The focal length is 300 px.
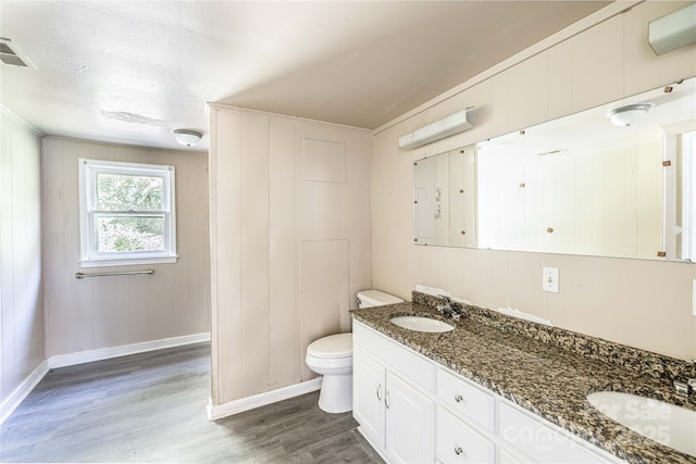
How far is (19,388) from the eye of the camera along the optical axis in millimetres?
2420

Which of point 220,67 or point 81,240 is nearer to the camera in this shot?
point 220,67

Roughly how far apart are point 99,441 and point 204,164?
277 centimetres

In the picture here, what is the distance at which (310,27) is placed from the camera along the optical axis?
1347 mm

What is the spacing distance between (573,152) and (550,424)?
114 centimetres

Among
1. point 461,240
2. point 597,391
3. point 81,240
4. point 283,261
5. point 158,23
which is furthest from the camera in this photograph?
point 81,240

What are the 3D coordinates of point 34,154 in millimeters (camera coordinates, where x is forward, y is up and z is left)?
(2766, 711, 2888)

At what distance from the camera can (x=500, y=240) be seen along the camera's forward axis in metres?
1.70

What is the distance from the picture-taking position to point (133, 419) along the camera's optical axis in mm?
2195

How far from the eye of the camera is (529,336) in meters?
1.51

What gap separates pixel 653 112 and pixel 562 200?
1.43ft

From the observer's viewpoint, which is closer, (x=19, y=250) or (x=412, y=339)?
(x=412, y=339)

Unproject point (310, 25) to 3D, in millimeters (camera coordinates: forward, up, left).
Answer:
(1332, 916, 166)

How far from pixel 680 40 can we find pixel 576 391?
124cm

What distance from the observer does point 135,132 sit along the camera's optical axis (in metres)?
2.84

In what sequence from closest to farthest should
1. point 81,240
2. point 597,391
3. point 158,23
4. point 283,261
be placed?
1. point 597,391
2. point 158,23
3. point 283,261
4. point 81,240

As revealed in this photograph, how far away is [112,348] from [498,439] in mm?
3808

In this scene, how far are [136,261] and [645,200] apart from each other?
413 cm

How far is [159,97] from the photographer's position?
206 cm

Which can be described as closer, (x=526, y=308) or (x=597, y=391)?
(x=597, y=391)

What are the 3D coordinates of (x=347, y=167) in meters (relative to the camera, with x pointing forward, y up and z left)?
(2.72, 0.58, 0.00)

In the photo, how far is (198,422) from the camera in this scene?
2.17m

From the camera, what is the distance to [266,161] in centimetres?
239
